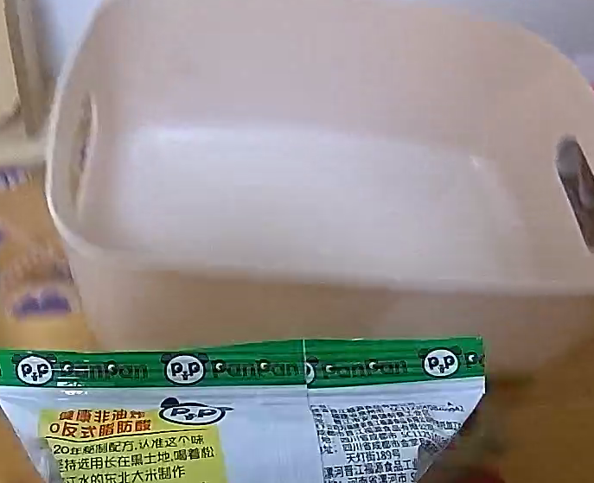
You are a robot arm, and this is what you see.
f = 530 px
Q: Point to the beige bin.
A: column 321, row 187
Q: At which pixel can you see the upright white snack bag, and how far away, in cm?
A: column 234, row 464, 9.6cm
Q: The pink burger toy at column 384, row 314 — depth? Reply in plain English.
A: This image doesn't seem to have a pink burger toy in it.
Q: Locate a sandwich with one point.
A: There isn't a sandwich in this view.
